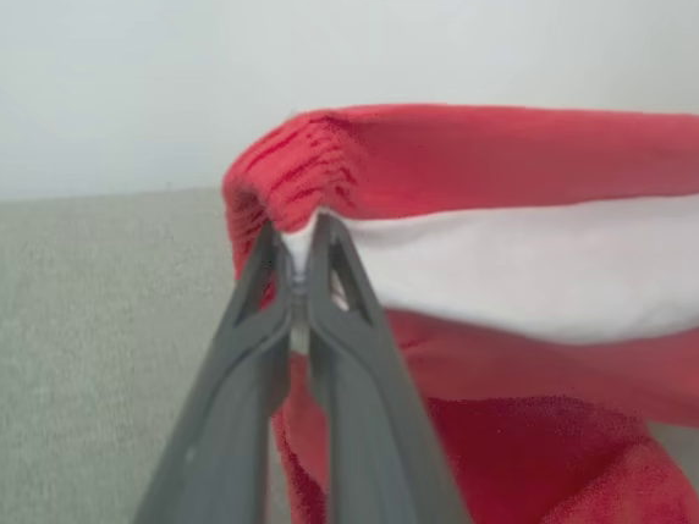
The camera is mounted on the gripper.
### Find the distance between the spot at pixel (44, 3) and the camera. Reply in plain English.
Estimated at 0.477 meters.

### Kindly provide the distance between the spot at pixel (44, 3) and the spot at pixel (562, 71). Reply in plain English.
About 0.585 meters, straight-line.

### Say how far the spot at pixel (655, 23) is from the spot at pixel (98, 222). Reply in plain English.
Somewhere around 0.721 meters.

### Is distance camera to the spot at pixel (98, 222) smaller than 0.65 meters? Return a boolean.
true

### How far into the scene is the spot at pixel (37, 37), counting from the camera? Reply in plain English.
About 0.487 meters from the camera.

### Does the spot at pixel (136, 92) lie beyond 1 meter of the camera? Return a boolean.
false

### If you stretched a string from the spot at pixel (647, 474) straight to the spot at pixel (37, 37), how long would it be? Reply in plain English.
Roughly 0.543 meters in a straight line.

